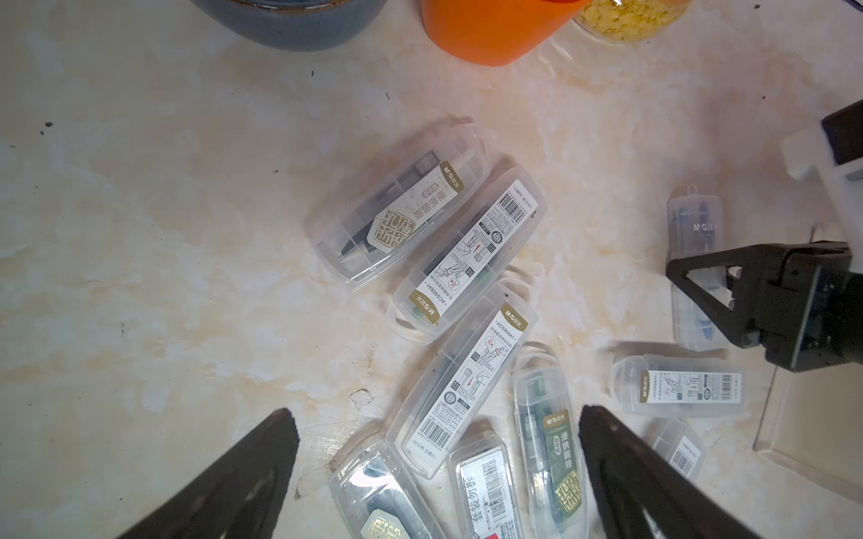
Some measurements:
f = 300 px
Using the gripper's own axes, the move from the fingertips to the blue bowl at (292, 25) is 6.9 cm left, 11.6 cm up and 11.4 cm forward.
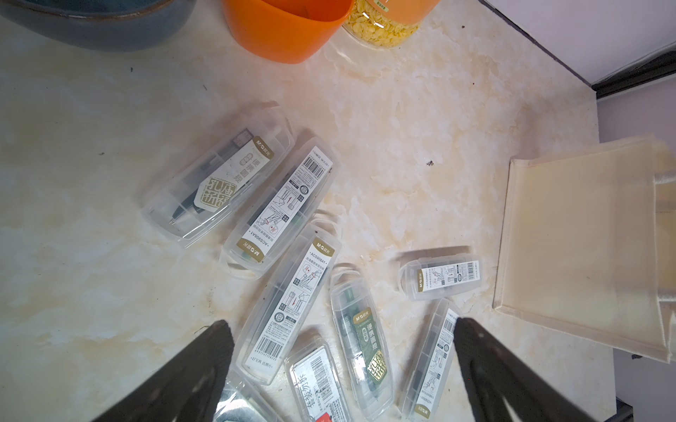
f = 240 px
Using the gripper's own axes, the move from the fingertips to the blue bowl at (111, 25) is 13.0 cm left, 11.1 cm up and 9.9 cm forward.
